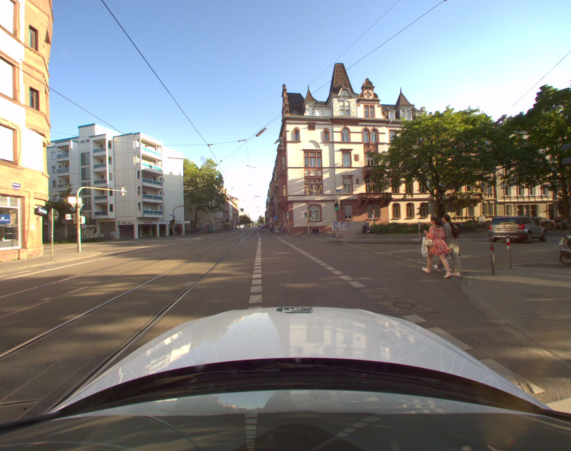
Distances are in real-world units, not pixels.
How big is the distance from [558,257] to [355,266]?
686 centimetres

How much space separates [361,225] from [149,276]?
2602cm

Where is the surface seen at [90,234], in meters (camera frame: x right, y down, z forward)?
(-31.60, 1.34, 37.39)

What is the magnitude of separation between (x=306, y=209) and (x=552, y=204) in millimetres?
44130

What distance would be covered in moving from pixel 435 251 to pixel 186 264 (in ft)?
29.7

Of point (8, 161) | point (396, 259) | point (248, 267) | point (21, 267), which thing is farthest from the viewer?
point (8, 161)

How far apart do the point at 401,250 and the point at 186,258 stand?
11095 mm

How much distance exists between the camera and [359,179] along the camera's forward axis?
33.6 m

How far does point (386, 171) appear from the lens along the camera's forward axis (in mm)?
26635

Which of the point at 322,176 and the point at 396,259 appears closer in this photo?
the point at 396,259

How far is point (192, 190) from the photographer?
2574 inches

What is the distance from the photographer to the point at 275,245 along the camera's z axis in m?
15.9

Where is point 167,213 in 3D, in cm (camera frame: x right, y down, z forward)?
(-2409, -250, 4652)

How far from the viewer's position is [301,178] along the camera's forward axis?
107 feet

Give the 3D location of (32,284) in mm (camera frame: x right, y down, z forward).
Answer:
(-7669, 1756, 7053)

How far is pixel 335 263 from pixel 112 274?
7.95 meters

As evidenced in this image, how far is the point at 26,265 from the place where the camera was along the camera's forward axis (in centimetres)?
1076

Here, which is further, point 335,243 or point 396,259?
point 335,243

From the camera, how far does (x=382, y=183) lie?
27.4 meters

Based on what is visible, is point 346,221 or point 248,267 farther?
point 346,221

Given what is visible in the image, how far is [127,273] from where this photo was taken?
808cm

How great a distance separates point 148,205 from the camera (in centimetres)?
4274

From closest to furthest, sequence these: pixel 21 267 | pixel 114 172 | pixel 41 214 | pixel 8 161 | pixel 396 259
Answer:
pixel 396 259 < pixel 21 267 < pixel 8 161 < pixel 41 214 < pixel 114 172
